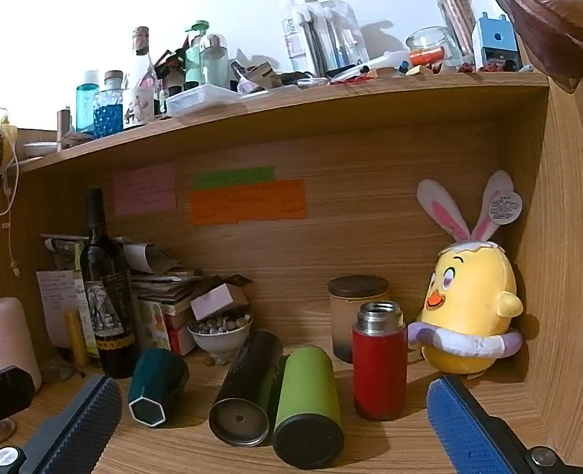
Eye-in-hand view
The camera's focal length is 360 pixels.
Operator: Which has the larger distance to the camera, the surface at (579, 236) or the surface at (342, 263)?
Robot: surface at (342, 263)
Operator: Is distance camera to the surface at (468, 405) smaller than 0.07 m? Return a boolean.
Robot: false
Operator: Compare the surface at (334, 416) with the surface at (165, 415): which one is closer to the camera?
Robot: surface at (334, 416)
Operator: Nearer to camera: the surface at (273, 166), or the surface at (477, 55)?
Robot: surface at (477, 55)
